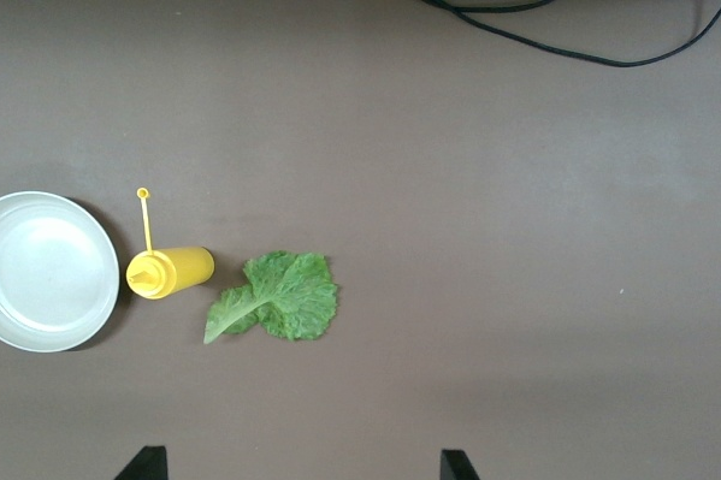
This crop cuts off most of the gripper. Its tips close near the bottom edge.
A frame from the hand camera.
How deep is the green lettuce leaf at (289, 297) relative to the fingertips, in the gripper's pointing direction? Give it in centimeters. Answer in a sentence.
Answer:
The forward distance from the fingertips along the gripper's pointing direction to the green lettuce leaf at (289, 297) is 41.0 centimeters.
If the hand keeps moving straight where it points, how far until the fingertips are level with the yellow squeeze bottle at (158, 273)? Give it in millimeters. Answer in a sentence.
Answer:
Along the tool axis, the yellow squeeze bottle at (158, 273) sits beyond the tool tip by 281 millimeters.
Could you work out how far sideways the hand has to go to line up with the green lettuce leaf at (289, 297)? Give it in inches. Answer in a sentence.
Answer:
The off-center distance of the green lettuce leaf at (289, 297) from the gripper centerline is 1.8 inches to the left.
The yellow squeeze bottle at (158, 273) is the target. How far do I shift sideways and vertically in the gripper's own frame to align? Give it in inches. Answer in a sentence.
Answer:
It's 6.1 inches to the left and 1.7 inches up in the gripper's frame.
